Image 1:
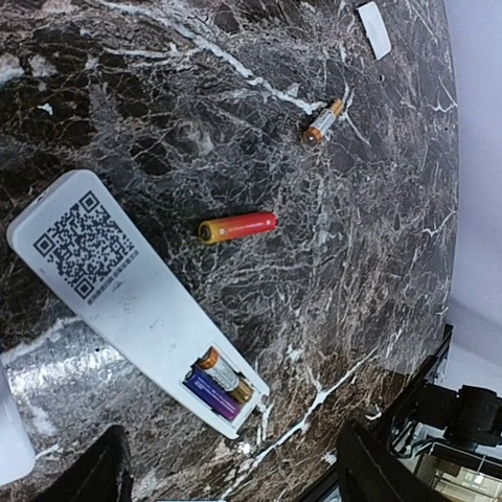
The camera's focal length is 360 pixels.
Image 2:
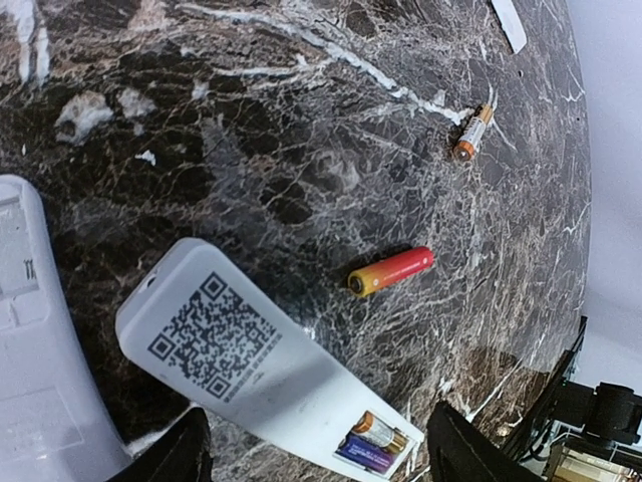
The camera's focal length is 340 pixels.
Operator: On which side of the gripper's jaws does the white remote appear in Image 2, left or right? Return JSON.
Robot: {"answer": "left"}
